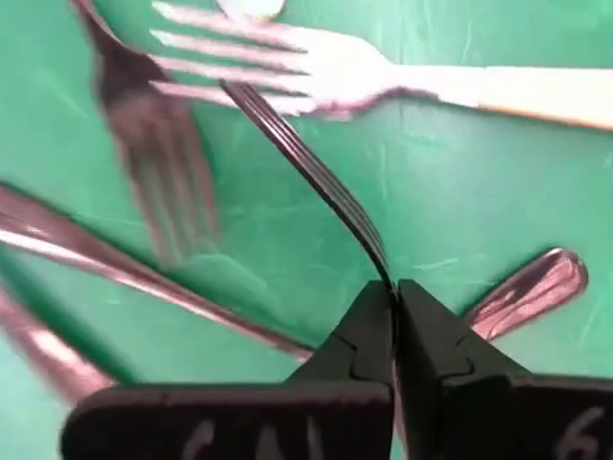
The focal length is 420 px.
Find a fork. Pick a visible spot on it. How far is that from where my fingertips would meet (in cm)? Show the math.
Where the fingertips would meet: pixel (379, 299), depth ≈ 10.9 cm
Fork: pixel (147, 115), depth ≈ 13.6 cm
Forward = object depth − fingertip depth = 13.6 − 10.9 = 2.7 cm
Right of the fingertips ≈ -7.3 cm
Down from the fingertips ≈ -5.5 cm
Total distance = √(forward² + right² + down²) = √(2.7² + (-7.3)² + (-5.5)²) = 9.5 cm
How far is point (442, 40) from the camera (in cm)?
13.1
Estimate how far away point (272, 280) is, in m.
0.14
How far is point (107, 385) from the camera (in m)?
0.15
